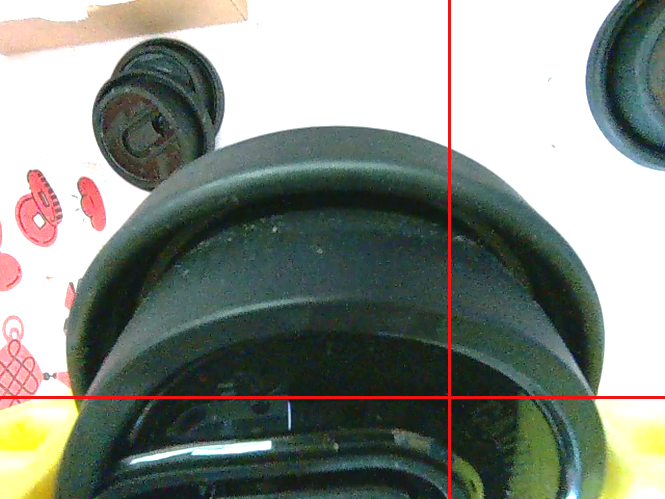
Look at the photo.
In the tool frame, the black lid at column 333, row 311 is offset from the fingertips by 0 centimeters left, 4 centimeters up and 3 centimeters back.
